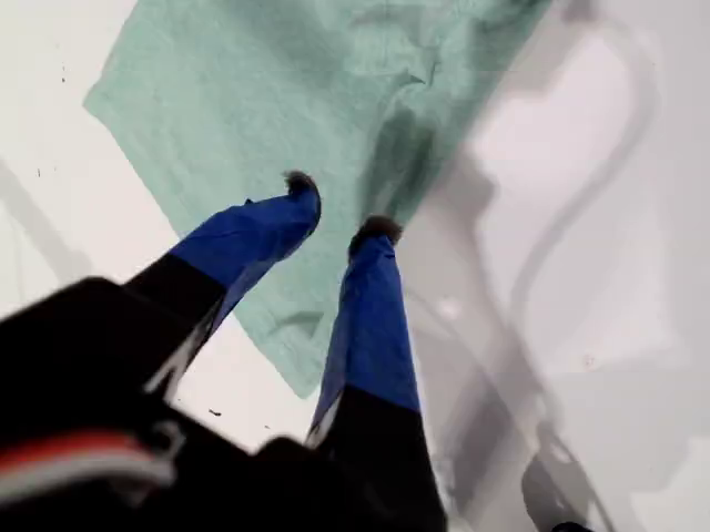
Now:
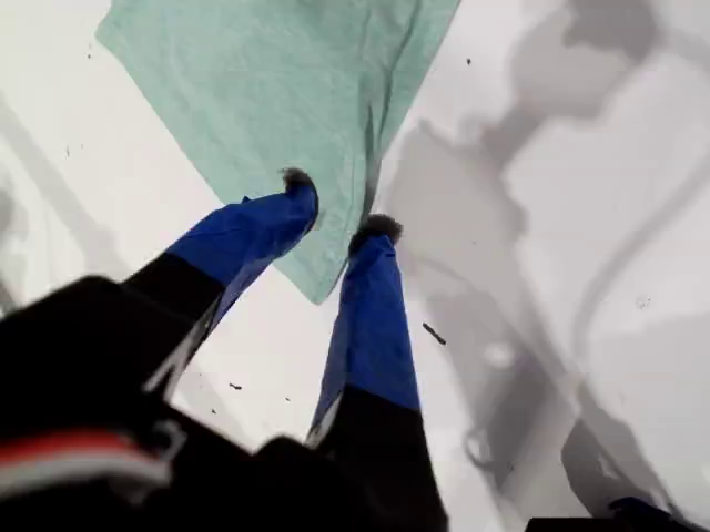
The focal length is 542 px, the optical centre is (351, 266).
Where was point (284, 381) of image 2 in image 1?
[263, 409]
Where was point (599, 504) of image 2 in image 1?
[547, 527]
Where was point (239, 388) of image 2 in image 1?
[218, 414]
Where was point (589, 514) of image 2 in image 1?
out of view
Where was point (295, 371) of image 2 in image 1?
[274, 401]
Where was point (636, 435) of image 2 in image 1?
[583, 470]
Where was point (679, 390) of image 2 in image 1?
[621, 435]
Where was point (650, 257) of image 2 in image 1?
[601, 320]
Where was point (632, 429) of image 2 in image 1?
[580, 466]
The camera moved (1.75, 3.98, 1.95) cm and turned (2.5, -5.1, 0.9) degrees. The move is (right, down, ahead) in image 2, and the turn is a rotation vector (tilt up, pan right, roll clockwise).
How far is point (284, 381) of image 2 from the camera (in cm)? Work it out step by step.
Match in image 1: (263, 409)
Lens distortion: small
With the camera's turn undone = (263, 409) rotated by (-2.5, 5.1, -0.9) degrees = (314, 434)
Shift in y = 434 - 381 = 53 px
Pixels from centre = 434 - 266 = 168 px
Depth = (focal length · move down - pixels from centre · move ahead) / shift = (542 · 3.98 - 168 · 1.95) / 53 = (2157.16 - 327.6) / 53 = 1829.56 / 53 = 34.5 cm
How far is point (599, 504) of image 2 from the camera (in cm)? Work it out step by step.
Match in image 1: (547, 527)
Lens distortion: small
With the camera's turn undone = (547, 527) rotated by (-2.5, 5.1, -0.9) degrees = (613, 564)
Shift in y = 564 - 504 = 60 px
Pixels from centre = 564 - 266 = 298 px
Depth = (focal length · move down - pixels from centre · move ahead) / shift = (542 · 3.98 - 298 · 1.95) / 60 = (2157.16 - 581.1) / 60 = 1576.06 / 60 = 26.3 cm
